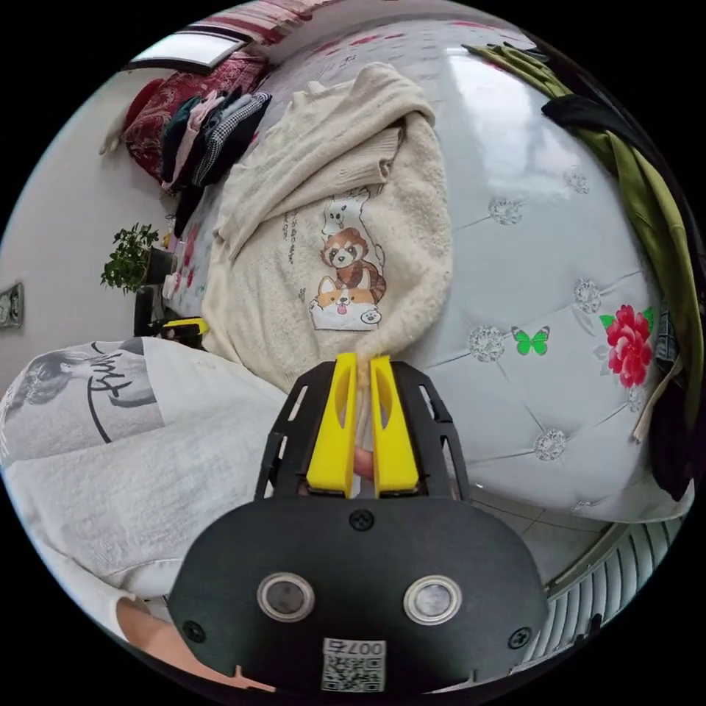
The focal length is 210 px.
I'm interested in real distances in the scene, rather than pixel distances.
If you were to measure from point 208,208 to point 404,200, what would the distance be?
2.569ft

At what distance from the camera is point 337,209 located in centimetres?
21.3

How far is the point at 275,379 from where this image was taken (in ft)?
0.987

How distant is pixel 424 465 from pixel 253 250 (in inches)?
16.00

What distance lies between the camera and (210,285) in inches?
15.25

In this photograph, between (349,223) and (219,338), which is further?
(219,338)

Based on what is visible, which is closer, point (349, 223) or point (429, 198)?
point (429, 198)

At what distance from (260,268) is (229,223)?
0.614ft

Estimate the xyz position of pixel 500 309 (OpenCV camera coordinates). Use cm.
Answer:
(12.7, -4.4, 15.1)

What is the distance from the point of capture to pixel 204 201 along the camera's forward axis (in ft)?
1.835

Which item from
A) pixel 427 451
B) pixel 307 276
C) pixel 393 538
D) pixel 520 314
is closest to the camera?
pixel 393 538

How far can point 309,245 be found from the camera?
245mm

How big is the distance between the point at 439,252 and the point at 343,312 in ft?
0.378

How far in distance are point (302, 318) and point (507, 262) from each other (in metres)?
0.236

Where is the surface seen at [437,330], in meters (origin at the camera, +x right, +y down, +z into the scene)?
(0.077, -0.027, 0.183)

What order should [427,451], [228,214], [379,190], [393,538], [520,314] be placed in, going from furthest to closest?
1. [228,214]
2. [379,190]
3. [520,314]
4. [427,451]
5. [393,538]

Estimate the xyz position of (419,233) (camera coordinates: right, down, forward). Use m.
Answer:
(0.063, -0.123, 0.174)

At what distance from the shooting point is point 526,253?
0.132 meters

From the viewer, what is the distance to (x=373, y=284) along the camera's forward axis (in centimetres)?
20.2

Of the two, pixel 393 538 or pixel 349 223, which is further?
pixel 349 223

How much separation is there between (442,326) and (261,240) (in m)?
0.328

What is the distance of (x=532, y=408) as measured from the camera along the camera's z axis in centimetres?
13.9

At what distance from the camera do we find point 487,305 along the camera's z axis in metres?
0.157
